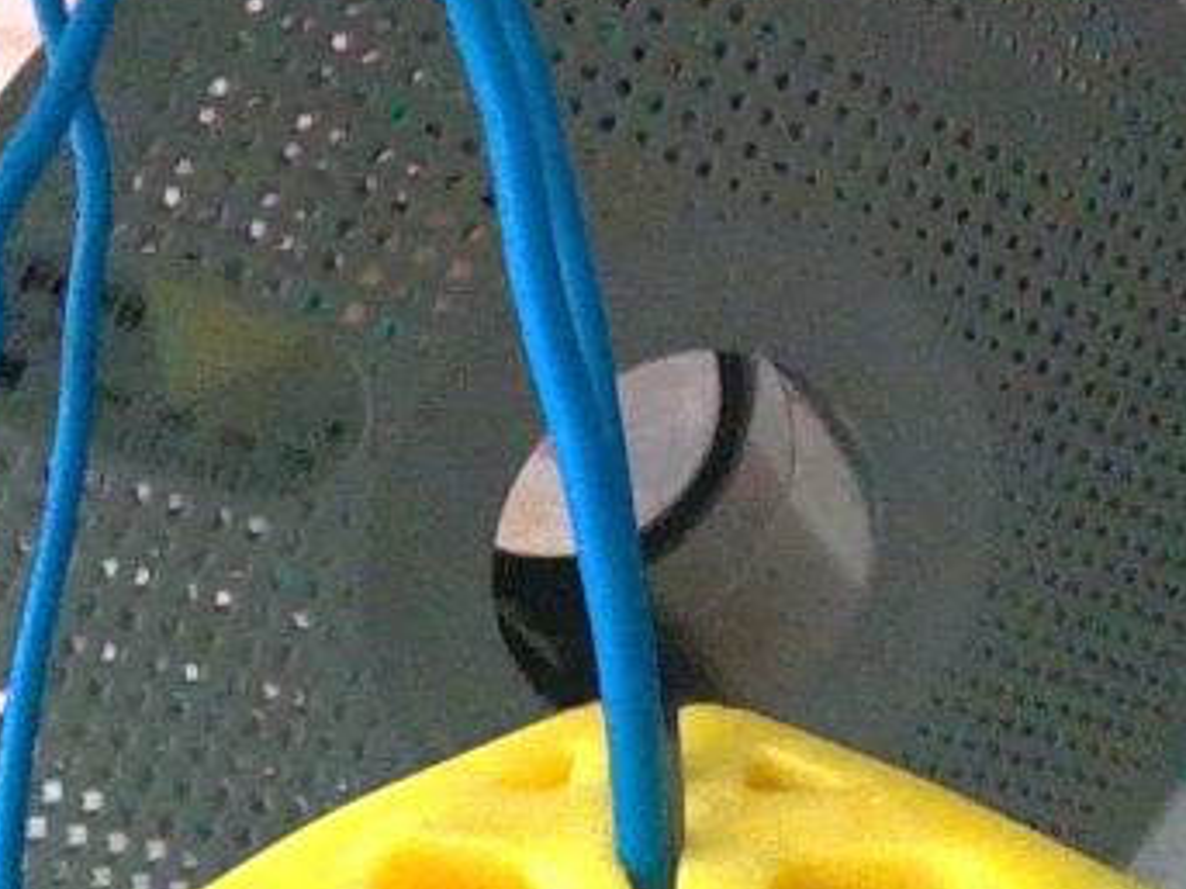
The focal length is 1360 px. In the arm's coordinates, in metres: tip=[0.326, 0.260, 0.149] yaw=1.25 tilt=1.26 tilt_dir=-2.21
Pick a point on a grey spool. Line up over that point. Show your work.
Grey spool: at (945, 143)
Going straight down, the gripper lands: right of the picture
Offset right in the picture ≈ -0.072 m
Offset up in the picture ≈ 0.038 m
Picture right, in the arm's axes = (cos(yaw), sin(yaw)) = (cos(1.25), sin(1.25)) = (0.315, 0.949)
Picture up, in the arm's axes = (-sin(yaw), cos(yaw)) = (-0.949, 0.315)
Move = offset right · picture right + offset up · picture up = -0.072 · (0.315, 0.949) + 0.038 · (-0.949, 0.315) = (-0.059, -0.056) m
New position = tip + move = (0.326, 0.260) + (-0.059, -0.056) = (0.267, 0.204) m
Length of the move = √((-0.059)² + (-0.056)²) = 0.081 m
Lined up to begin with (within 0.02 m)? 0.081 ≥ 0.02, so no
